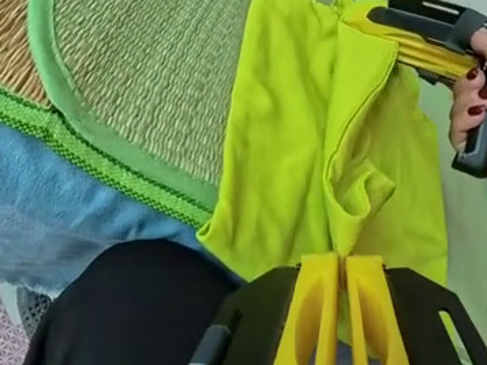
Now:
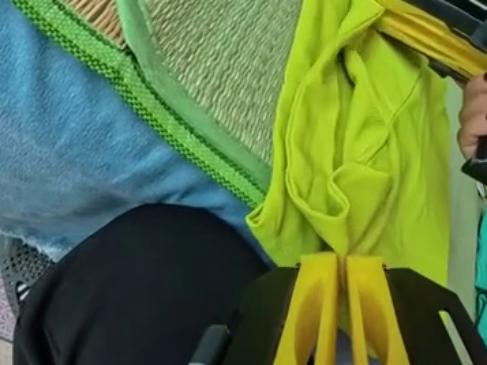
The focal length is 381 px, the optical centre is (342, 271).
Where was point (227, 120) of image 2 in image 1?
[163, 152]
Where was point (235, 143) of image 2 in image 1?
[174, 172]
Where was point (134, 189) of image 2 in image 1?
[93, 230]
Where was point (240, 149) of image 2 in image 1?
[180, 176]
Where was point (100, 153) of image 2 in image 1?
[53, 203]
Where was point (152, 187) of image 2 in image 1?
[107, 225]
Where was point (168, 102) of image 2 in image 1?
[100, 147]
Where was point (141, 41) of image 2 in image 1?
[65, 98]
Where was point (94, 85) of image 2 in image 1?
[33, 145]
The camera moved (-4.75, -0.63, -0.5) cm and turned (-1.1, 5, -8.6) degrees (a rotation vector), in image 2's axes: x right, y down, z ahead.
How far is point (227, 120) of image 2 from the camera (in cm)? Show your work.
Same point in image 1: (163, 152)
Lens distortion: too large to triangulate
Depth ~ 20.5 cm
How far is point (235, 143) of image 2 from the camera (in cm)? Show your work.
Same point in image 1: (174, 172)
Lens distortion: too large to triangulate
Depth ~ 20.8 cm
